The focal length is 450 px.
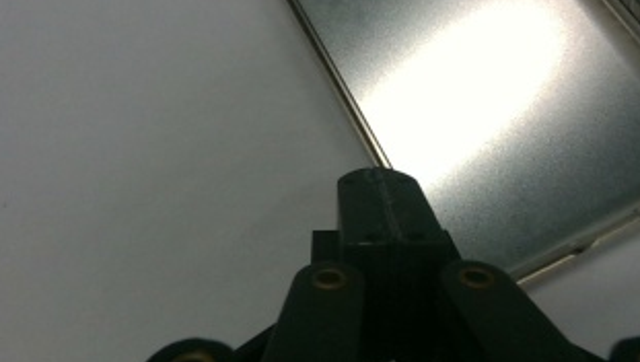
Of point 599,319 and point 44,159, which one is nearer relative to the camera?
point 599,319

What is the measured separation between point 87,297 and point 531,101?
0.13 meters

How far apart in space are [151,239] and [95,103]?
0.05 meters

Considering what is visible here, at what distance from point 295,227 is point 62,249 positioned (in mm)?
64

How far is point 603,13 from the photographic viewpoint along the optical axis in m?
0.12

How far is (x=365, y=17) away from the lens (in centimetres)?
13.0

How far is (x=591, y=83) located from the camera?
0.373ft

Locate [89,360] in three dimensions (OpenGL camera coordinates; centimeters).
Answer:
(-5.7, -4.4, -11.2)

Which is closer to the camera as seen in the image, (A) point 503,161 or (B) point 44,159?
(A) point 503,161

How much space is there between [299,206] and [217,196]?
23 millimetres

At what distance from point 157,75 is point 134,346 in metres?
0.08

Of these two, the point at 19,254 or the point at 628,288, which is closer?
the point at 628,288

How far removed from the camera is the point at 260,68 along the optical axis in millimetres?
130

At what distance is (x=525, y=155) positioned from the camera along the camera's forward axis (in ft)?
0.37

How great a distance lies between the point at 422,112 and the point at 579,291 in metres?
0.06

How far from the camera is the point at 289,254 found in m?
0.11

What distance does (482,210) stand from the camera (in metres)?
0.10

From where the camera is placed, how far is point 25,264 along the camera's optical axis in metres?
0.12

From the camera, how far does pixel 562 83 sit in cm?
11.5

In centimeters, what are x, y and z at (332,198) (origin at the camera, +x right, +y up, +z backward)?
(0.3, -0.4, -11.3)

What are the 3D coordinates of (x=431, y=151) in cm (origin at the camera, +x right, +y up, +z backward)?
(2.7, 0.7, -10.8)
